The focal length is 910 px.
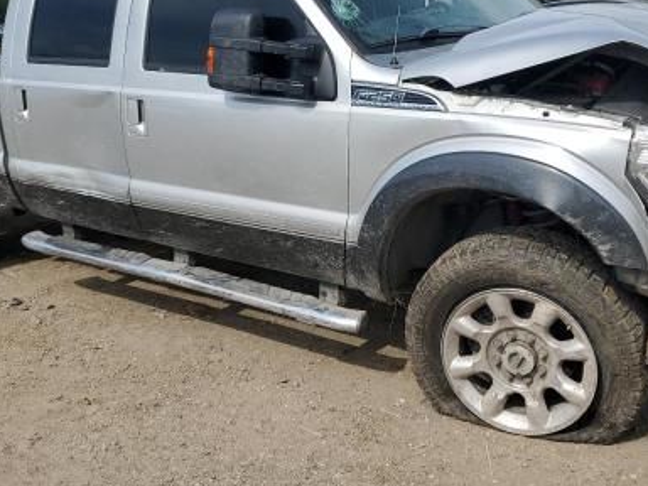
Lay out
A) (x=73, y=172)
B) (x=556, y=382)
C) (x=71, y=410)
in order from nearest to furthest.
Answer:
(x=556, y=382), (x=71, y=410), (x=73, y=172)

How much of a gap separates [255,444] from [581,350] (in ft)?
4.41

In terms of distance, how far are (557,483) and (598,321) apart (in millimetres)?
599

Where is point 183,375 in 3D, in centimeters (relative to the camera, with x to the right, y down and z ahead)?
(-67, 63, 439)

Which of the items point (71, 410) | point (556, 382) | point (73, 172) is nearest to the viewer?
point (556, 382)

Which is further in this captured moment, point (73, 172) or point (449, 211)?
point (73, 172)

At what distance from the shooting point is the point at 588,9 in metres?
4.18

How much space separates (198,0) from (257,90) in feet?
2.41

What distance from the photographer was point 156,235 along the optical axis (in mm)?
4671

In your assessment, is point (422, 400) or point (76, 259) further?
point (76, 259)

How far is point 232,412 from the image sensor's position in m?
4.01

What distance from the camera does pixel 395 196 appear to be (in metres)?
3.58

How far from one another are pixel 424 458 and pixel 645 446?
2.78 feet

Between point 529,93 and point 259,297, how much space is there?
59.5 inches

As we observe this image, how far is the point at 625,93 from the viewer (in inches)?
132

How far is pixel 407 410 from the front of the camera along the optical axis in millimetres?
3903

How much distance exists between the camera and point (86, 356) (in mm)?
4696

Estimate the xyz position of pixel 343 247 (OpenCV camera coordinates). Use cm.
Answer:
(8, 2, 387)

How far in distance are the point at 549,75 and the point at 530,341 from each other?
39.8 inches

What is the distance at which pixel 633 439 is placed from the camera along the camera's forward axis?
3.56m

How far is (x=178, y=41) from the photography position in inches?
169

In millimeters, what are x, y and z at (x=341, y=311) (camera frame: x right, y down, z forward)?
(76, 289, 3902)

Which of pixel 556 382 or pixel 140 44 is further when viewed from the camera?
pixel 140 44
